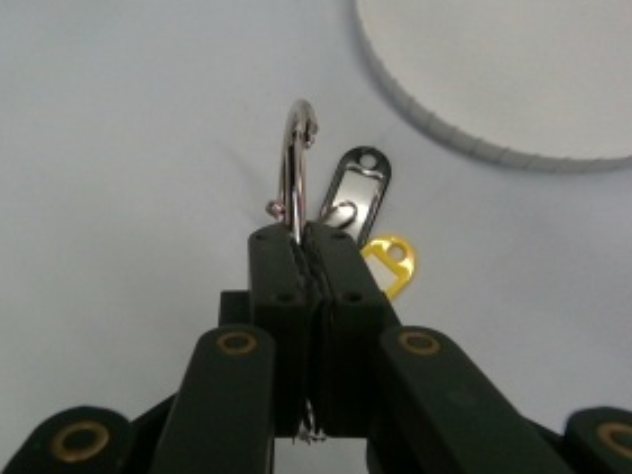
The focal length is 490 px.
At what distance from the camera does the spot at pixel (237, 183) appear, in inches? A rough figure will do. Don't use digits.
Eight inches.
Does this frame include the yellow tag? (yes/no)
Yes.
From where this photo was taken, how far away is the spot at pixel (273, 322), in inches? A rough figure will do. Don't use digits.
Three inches.
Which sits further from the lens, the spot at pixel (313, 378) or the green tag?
Not in view.
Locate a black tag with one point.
(356, 187)
